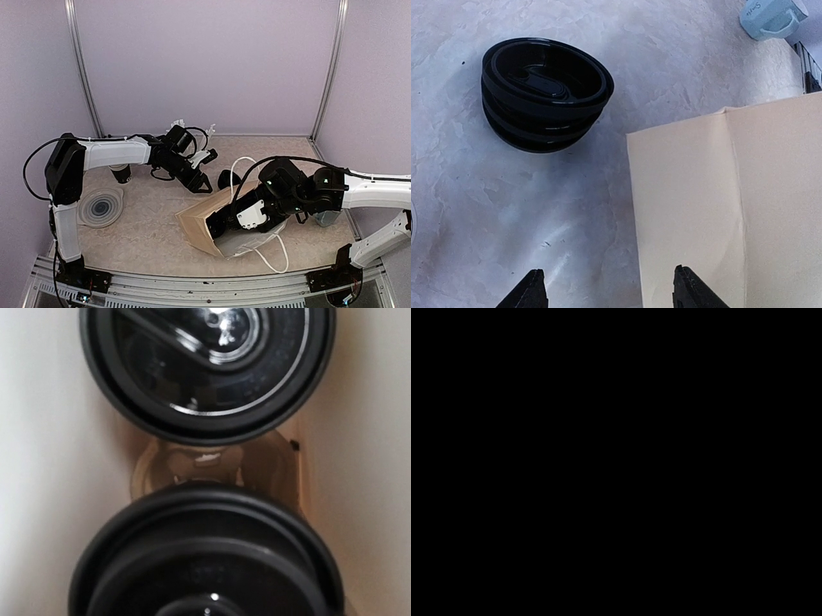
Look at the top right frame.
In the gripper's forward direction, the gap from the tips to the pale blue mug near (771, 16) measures 26.3cm.
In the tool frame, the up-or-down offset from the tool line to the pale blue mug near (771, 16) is 17.6cm up.
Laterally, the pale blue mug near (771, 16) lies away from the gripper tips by 25.2cm to the right.
